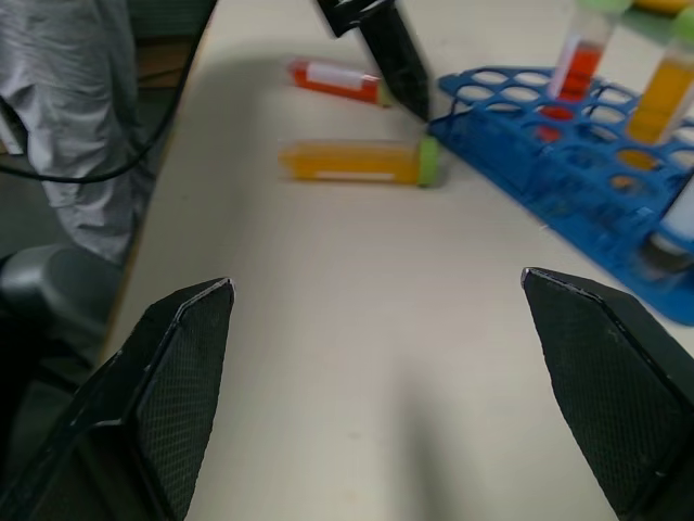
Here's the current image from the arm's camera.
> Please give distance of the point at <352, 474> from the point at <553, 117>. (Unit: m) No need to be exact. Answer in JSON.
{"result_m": 0.28}
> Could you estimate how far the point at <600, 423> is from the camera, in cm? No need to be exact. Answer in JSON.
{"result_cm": 7}
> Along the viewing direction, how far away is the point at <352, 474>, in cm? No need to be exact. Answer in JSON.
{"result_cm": 18}
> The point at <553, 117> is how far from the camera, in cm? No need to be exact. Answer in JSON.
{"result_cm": 32}
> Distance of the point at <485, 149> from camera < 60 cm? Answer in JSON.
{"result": true}
